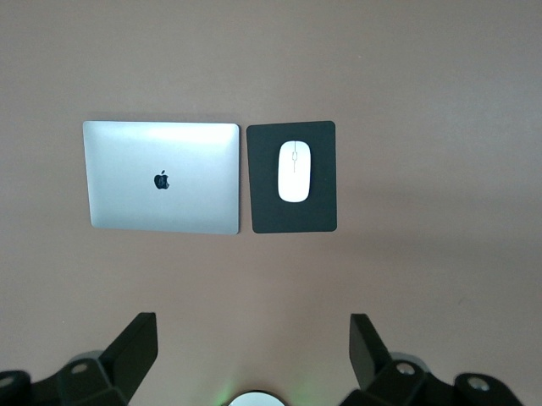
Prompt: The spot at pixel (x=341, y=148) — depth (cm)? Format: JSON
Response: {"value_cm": 60.4}

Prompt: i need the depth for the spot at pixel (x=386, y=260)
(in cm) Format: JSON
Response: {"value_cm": 64.0}

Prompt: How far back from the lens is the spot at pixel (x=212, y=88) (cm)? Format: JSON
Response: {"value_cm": 59.9}

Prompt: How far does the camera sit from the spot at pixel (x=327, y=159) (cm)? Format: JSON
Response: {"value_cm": 60.9}

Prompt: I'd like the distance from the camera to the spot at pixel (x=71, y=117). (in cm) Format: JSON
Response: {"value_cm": 62.7}

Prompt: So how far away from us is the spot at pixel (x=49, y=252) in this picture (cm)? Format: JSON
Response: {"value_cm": 68.7}

